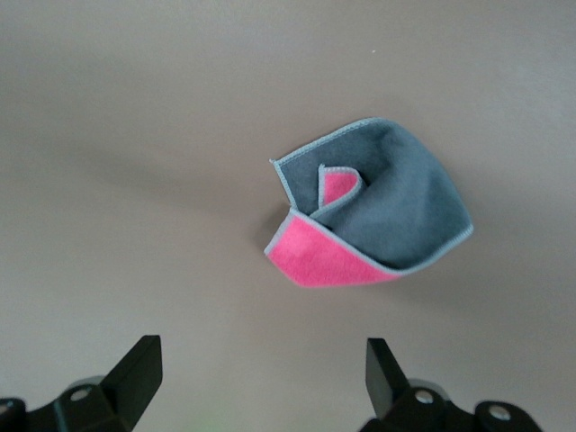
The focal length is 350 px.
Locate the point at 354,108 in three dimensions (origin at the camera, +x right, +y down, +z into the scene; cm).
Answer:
(5.7, -9.7, 31.1)

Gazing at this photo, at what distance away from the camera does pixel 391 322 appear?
0.392m

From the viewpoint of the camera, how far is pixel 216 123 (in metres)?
0.328

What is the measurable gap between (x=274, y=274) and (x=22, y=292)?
1.056 ft

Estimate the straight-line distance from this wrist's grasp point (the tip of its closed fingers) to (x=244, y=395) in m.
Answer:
0.348

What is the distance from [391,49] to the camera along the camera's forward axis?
289 millimetres

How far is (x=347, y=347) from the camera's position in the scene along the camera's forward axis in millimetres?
411

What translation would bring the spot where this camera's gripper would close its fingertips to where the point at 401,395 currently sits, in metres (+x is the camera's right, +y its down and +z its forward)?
(0.046, -0.004, -0.056)

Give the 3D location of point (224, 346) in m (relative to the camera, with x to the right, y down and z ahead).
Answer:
(-0.081, 0.159, 0.430)

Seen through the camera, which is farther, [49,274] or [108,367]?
[108,367]

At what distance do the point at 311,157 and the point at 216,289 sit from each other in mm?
188

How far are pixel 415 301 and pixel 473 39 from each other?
25.6 cm

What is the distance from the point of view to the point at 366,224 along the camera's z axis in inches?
12.80

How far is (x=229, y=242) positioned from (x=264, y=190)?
72 millimetres

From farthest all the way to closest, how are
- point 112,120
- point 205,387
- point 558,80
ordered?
point 205,387 > point 112,120 > point 558,80

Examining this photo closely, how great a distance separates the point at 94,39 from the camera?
12.23 inches

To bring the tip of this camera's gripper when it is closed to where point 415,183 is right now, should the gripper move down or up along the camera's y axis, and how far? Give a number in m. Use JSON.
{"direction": "up", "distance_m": 0.090}

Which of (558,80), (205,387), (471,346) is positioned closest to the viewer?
(558,80)

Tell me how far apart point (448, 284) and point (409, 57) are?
22.9cm

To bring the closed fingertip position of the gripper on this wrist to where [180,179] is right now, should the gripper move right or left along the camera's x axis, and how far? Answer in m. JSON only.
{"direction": "left", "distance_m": 0.101}

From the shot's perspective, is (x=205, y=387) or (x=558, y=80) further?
(x=205, y=387)

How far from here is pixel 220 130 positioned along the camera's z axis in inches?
13.00

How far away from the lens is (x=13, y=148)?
0.359 metres

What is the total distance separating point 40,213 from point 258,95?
0.920 ft

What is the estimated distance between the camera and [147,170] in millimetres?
353

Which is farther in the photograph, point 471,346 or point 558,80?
point 471,346

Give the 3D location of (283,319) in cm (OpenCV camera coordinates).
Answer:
(-0.8, 12.0, 40.6)
